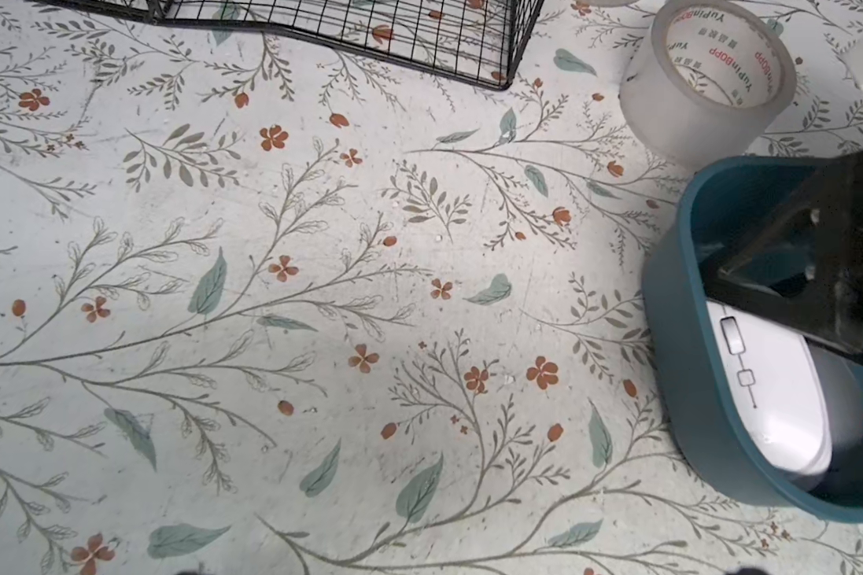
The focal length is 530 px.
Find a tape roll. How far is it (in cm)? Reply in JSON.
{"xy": [680, 118], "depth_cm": 31.9}
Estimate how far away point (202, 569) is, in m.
0.220
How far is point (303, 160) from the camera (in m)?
0.303
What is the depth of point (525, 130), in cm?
33.7
